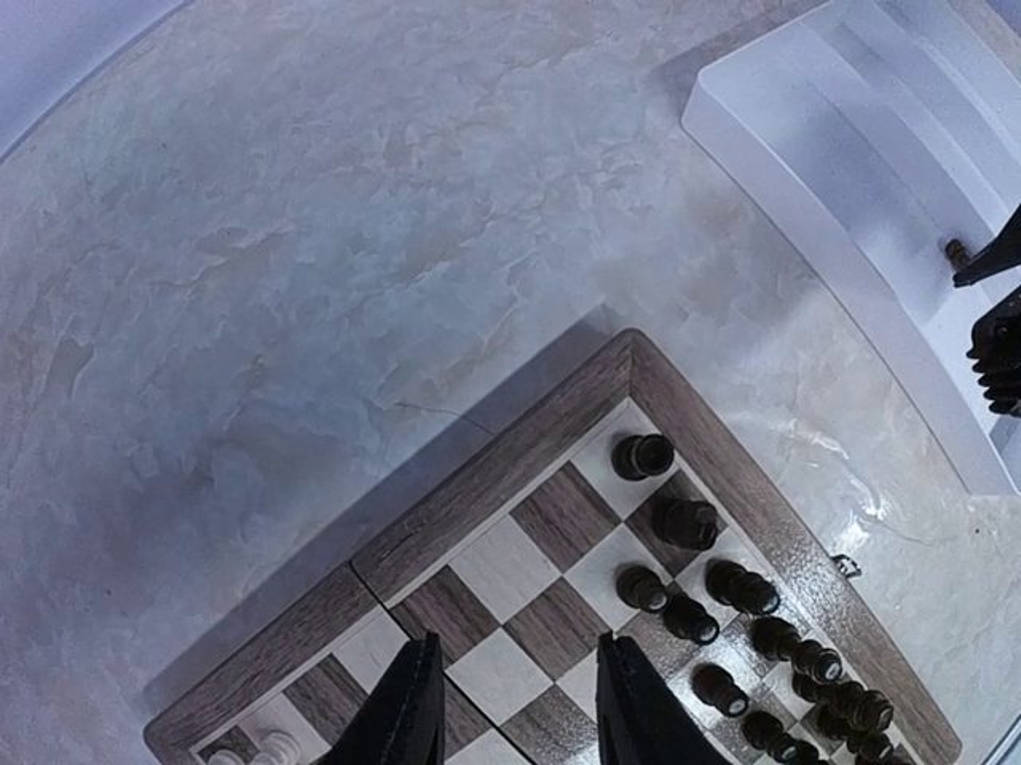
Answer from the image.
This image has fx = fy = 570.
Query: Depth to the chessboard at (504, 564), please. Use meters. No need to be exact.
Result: 0.20 meters
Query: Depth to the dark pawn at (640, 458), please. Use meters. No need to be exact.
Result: 0.18 meters
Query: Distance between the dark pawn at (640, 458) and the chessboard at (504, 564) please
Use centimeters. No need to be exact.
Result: 6 centimeters
